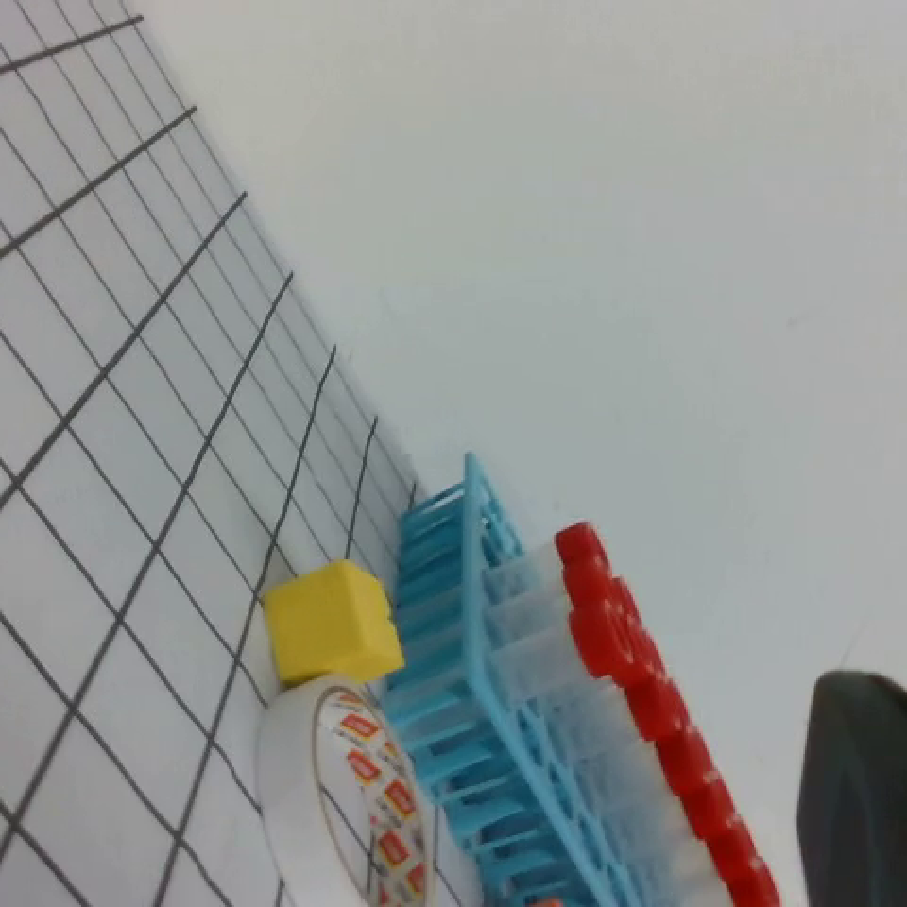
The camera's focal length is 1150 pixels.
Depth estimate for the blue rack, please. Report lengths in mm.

495 mm

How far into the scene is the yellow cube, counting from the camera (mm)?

410 mm

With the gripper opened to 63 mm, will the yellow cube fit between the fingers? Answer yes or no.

yes

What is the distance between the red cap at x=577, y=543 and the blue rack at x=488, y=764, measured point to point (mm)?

106 mm

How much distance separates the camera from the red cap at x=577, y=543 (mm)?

525 mm

